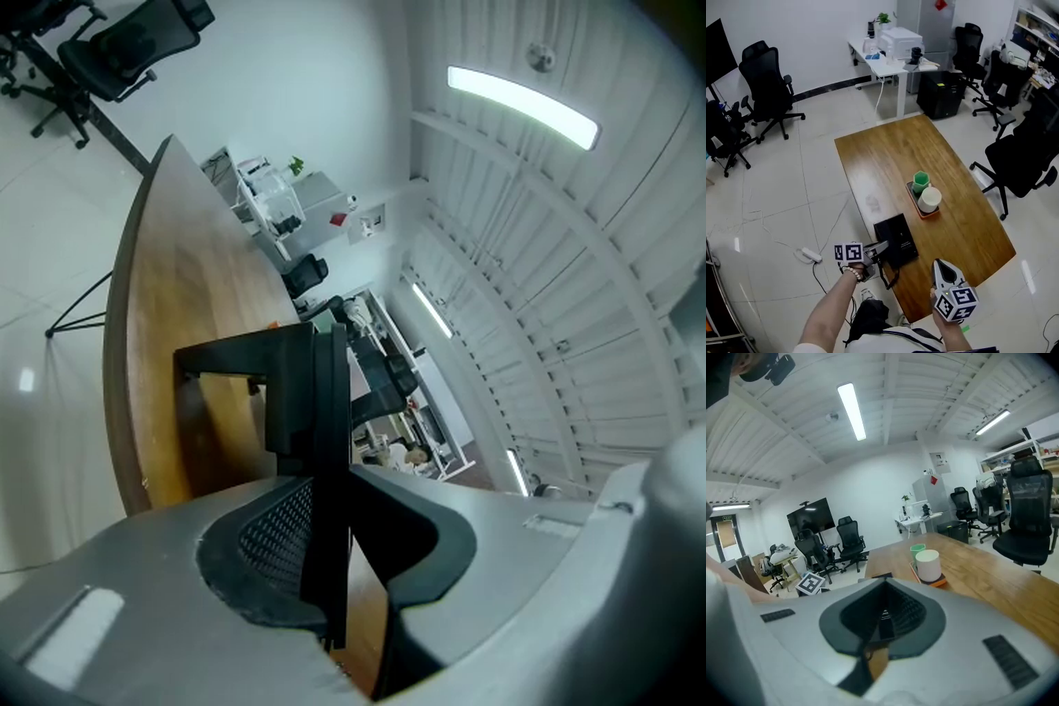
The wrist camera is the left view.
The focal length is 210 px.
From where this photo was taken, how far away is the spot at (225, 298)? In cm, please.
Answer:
21.0
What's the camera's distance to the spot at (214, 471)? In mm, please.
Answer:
94
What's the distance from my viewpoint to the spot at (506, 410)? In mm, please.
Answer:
2879
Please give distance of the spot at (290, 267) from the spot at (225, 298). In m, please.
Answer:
2.367
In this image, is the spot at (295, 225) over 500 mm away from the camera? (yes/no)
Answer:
yes
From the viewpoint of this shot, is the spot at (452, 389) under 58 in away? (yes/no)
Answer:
no
